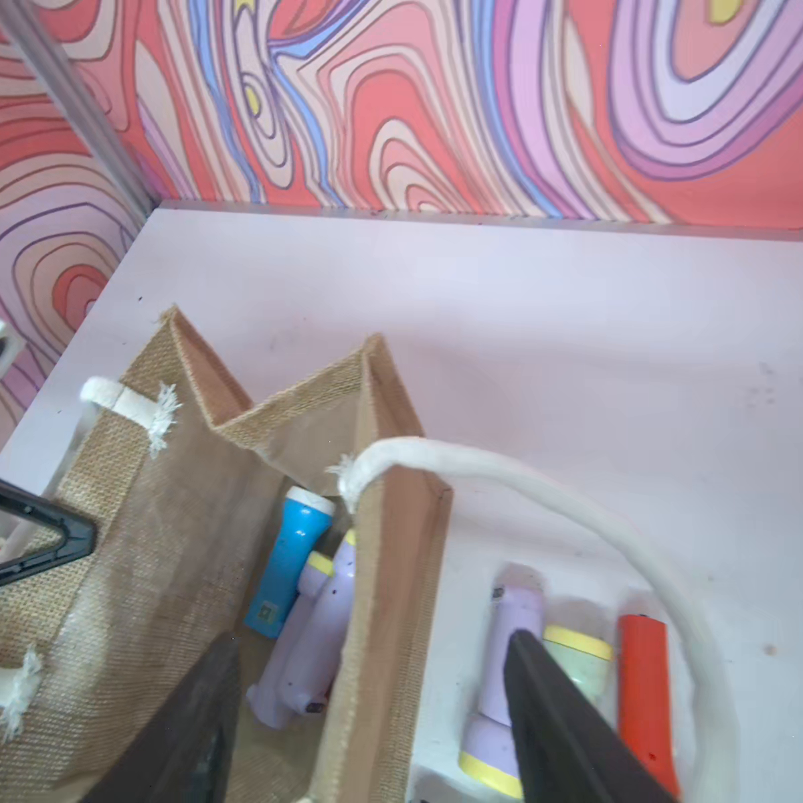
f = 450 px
### I'm aiming for the lilac flashlight seen at [316, 627]: left or right from here?
left

### Sideways distance, fingertips to the blue flashlight seen at [290, 570]? No need to be exact.
7 cm to the left

### How far is the blue flashlight seen at [290, 570] beyond where the jaws currently end, along the gripper axis? No need to be exact.
22 cm

### Tell me whether the jaws would still fall short of the lilac flashlight seen at [316, 627] once pushed 8 cm along their axis.
yes

